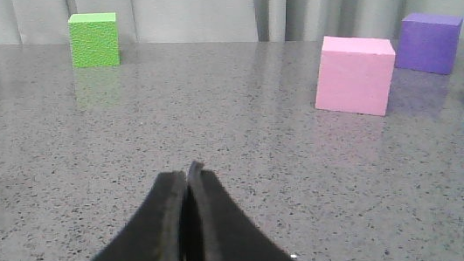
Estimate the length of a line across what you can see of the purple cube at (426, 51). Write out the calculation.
Real size ≈ 6.9 cm
Edge pixels: (424, 71), (432, 15)
Size in the image = √((432 − 424)² + (71 − 15)²) = 57 px
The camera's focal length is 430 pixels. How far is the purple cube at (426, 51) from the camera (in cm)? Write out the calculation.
Depth = focal length × real size ÷ size in the image = 430 × 6.9 ÷ 57 = 52.1 cm
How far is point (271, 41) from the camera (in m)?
0.704
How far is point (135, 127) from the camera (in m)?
0.387
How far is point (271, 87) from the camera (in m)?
0.482
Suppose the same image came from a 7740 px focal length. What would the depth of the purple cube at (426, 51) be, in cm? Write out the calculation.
Depth = focal length × real size ÷ size in the image = 7740 × 6.9 ÷ 57 = 936.9 cm
